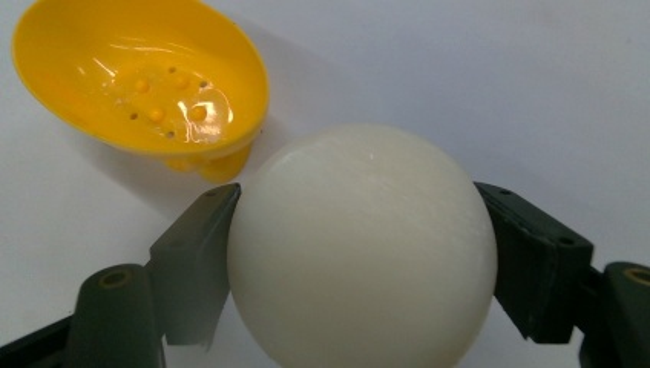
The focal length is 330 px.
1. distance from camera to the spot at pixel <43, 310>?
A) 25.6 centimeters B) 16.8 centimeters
B
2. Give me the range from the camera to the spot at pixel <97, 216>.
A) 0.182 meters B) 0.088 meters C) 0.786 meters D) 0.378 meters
A
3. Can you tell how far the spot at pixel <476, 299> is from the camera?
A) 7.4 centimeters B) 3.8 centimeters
A
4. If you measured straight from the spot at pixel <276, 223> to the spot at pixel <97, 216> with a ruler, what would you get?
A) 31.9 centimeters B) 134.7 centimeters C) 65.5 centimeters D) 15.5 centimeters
D
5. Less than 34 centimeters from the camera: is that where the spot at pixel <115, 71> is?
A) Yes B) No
A
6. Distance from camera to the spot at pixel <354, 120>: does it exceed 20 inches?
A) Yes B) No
B
